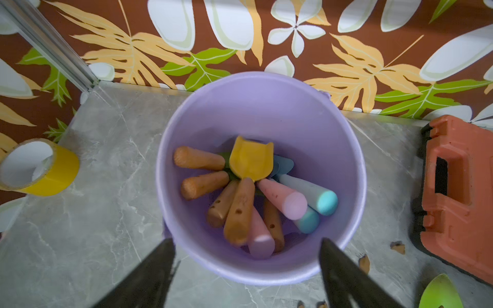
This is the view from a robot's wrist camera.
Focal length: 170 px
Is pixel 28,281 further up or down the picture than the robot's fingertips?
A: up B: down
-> B: down
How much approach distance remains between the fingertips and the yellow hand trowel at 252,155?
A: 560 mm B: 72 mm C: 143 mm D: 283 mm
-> C: 143 mm
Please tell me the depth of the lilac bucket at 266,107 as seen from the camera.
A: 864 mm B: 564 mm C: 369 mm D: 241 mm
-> D: 241 mm
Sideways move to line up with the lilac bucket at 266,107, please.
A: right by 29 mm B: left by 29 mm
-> A: right by 29 mm
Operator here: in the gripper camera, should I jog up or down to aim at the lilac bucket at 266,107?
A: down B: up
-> B: up
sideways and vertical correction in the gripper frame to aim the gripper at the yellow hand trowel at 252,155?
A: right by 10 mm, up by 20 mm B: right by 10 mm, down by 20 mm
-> B: right by 10 mm, down by 20 mm
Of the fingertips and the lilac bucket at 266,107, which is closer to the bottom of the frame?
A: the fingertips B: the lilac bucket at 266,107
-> A: the fingertips
